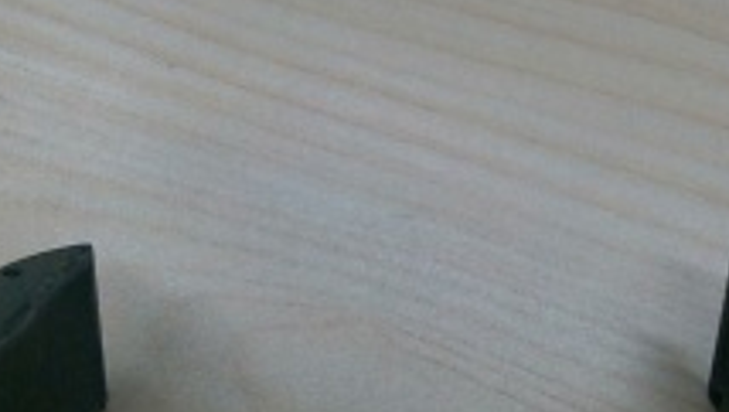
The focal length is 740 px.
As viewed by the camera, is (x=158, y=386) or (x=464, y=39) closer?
(x=158, y=386)

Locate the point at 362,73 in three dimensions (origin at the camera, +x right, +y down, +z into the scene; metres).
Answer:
(0.000, -0.023, 0.128)

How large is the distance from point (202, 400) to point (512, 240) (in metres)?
0.051

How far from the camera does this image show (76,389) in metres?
0.078

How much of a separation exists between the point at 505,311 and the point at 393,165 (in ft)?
0.096

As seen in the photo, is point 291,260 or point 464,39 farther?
point 464,39

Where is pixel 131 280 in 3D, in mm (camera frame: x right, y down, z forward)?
(-34, 11, 107)

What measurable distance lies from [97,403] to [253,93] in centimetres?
5.7

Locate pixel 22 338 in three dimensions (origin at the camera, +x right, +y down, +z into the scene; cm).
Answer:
(-3.2, 1.2, 6.7)

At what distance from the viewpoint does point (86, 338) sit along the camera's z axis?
0.264 feet

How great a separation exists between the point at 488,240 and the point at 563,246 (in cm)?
1.1

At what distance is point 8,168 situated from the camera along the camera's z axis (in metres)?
0.117

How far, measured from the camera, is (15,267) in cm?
7.9

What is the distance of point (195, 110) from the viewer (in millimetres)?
123

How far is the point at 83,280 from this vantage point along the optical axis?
8.0 centimetres

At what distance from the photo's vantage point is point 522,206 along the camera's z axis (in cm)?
11.6

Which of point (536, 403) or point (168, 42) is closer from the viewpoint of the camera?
point (536, 403)

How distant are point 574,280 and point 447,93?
0.038m

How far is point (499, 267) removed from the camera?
11.0 centimetres

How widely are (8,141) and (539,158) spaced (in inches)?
3.39

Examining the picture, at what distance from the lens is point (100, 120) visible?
0.122 m
